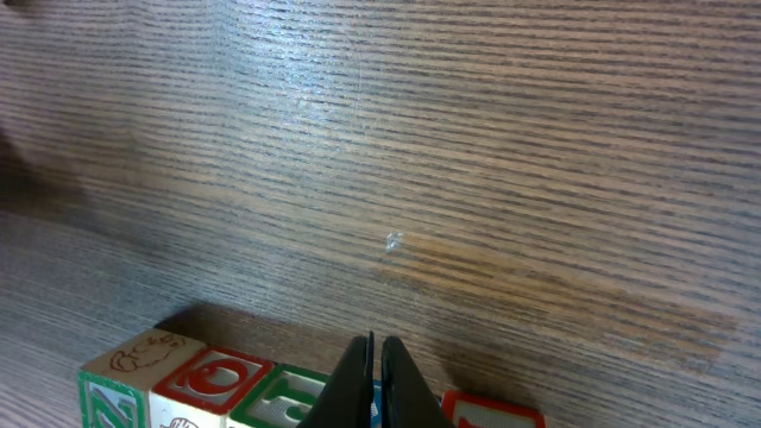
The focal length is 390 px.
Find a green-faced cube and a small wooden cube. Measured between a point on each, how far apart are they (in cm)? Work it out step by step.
Green-faced cube: at (278, 402), depth ≈ 12.2 cm
Small wooden cube: at (199, 392), depth ≈ 12.2 cm
Difference in the image plane ≈ 2.6 cm
Depth difference = 12.2 - 12.2 = 0.0 cm
Straight-line distance = √(difference in the image plane² + depth difference²) = √(2.6² + 0.0²) = 2.6 cm
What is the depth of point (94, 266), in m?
0.159
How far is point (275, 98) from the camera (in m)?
0.120
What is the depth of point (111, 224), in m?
0.152
